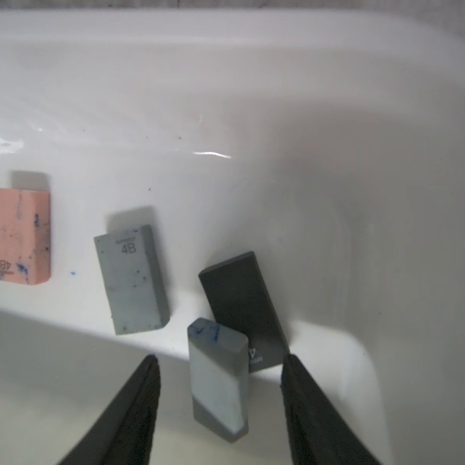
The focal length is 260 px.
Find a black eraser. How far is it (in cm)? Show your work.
Pixel: (233, 283)
Edges: (225, 261), (264, 368)
Apparent span = √((264 - 225)² + (368 - 261)²) = 114 px
True span ≈ 4.7 cm
Distance = focal length × true span / apparent span = 260 × 4.7 / 114 = 10.7 cm
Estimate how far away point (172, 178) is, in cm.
11.5
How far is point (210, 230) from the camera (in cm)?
11.6
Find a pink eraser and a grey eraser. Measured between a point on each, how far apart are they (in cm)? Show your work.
Pink eraser: at (21, 207), depth ≈ 12.4 cm
Grey eraser: at (127, 255), depth ≈ 11.6 cm
Offset across the image ≈ 5.7 cm
Depth offset = 12.4 - 11.6 = 0.8 cm
Straight-line distance = √(offset across the image² + depth offset²) = √(5.7² + 0.8²) = 5.8 cm
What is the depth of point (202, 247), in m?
0.118
